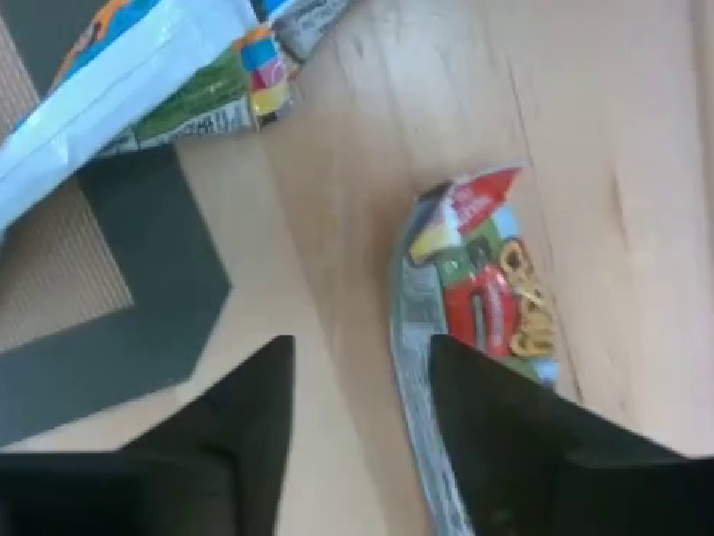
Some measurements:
The green-and-red shiny wrapped granola bar near <482, 319> is located 1 in from the end effector's fingertips.
